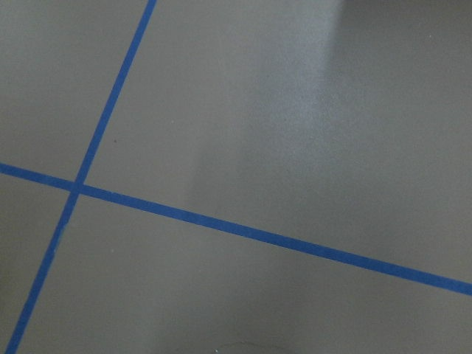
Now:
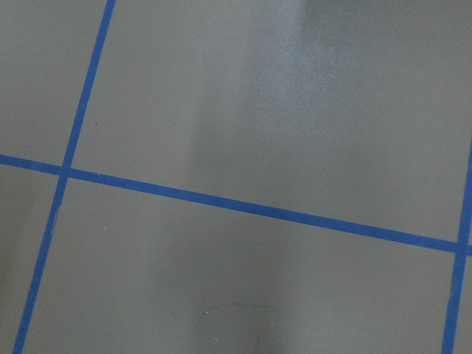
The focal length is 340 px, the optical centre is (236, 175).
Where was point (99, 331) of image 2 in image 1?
out of view
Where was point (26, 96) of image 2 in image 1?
[46, 109]
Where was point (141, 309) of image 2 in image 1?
[144, 345]
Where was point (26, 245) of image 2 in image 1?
[24, 263]
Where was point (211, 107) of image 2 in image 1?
[235, 132]
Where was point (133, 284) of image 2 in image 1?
[137, 315]
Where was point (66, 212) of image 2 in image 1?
[72, 230]
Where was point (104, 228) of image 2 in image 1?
[111, 251]
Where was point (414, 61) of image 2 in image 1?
[442, 100]
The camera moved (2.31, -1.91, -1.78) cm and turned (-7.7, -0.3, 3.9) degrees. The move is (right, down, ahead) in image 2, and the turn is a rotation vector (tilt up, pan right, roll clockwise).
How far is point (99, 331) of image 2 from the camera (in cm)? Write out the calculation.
Same point in image 1: out of view, so can't triangulate
Depth by eye ≈ 34.9 cm
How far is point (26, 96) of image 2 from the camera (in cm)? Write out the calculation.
Same point in image 1: (46, 109)
Lens distortion: small
Without the rotation = (46, 109) rotated by (7.7, 0.3, -3.9) degrees = (36, 74)
Parallax in y = 74 − 96 = -22 px
Pixels from centre = 74 − 175 = -101 px
Depth = (focal length × move down − pixels from centre × move ahead) ÷ parallax = (340 × (-1.91) − (-101) × (-1.78)) ÷ (-22) = (-649.4 − 179.78) ÷ (-22) = -829.18 ÷ (-22) = 37.7 cm
